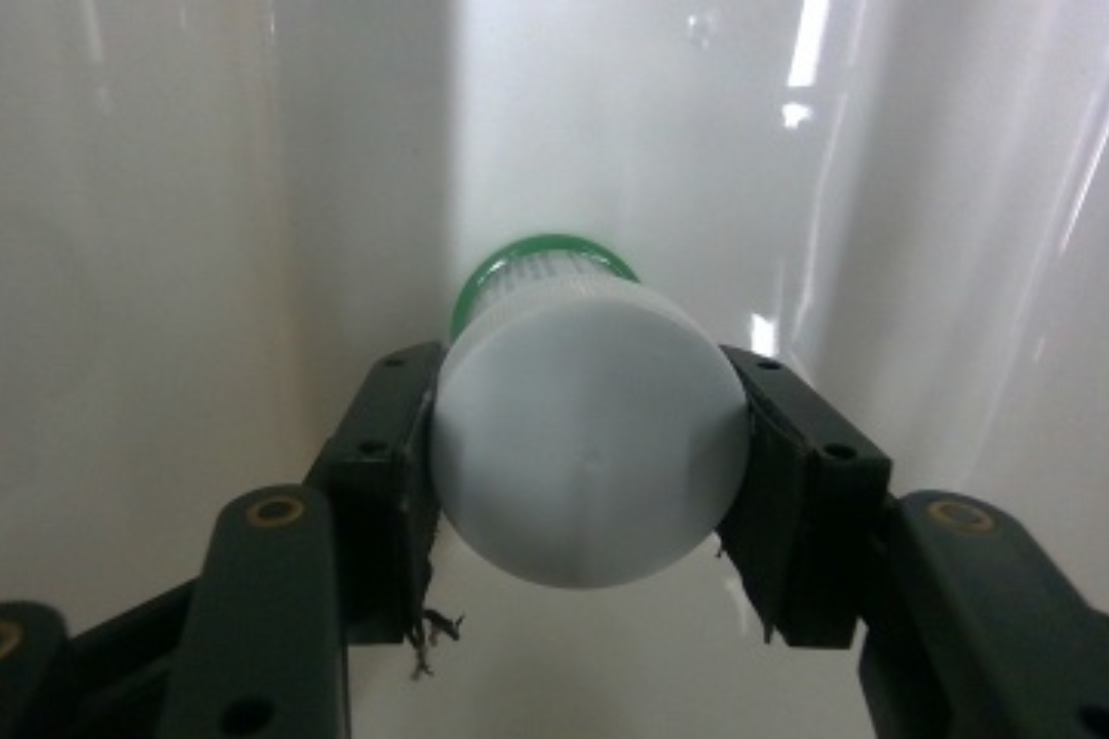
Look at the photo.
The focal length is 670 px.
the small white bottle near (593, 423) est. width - 1.6 inches
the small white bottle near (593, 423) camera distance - 3.1 inches
